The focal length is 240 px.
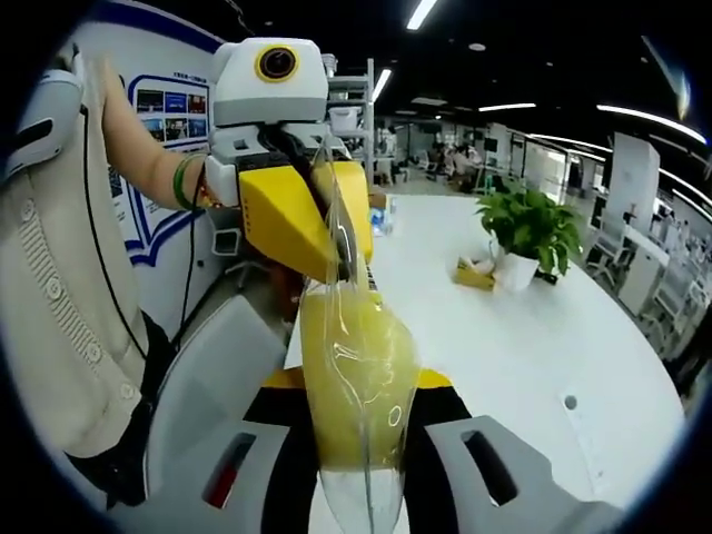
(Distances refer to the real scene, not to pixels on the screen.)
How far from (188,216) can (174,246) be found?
0.927 ft

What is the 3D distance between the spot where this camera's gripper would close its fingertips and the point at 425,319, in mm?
469

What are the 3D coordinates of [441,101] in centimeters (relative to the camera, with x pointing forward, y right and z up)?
(442.0, 200.7, 388.1)

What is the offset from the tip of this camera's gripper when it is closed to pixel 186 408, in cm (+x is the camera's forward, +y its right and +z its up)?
(10.5, -27.0, -16.5)

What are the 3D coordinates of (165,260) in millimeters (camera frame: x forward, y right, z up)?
(1273, -1380, 16)

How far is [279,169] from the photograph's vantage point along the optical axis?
0.274ft

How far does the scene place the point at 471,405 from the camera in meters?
0.341

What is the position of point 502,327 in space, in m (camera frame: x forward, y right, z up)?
(0.510, 0.375, -0.167)

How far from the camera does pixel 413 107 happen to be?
4.951 metres

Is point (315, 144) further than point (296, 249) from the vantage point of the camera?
Yes

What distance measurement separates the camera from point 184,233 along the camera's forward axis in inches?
57.76

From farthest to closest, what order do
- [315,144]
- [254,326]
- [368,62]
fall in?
1. [368,62]
2. [254,326]
3. [315,144]

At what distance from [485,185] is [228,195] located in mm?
5921

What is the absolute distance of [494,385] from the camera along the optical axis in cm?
36.9

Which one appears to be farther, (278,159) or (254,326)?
(254,326)

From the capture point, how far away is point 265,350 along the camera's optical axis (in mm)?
431

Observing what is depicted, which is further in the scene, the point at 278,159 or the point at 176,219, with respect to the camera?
the point at 176,219

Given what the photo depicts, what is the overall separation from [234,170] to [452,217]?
1352 millimetres

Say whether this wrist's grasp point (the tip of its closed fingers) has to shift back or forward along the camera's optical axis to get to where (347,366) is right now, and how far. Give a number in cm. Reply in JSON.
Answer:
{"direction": "back", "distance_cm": 6.2}

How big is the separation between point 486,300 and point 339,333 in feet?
2.191

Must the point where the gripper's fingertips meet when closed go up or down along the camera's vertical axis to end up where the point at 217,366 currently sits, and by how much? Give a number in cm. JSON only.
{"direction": "down", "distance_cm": 11.9}

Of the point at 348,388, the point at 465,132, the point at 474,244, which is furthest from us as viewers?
the point at 465,132

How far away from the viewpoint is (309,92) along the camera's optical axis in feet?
0.400

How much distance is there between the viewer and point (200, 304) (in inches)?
67.75

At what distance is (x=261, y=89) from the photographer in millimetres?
106

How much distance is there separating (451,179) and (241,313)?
5.821 metres

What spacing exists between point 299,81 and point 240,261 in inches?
90.17
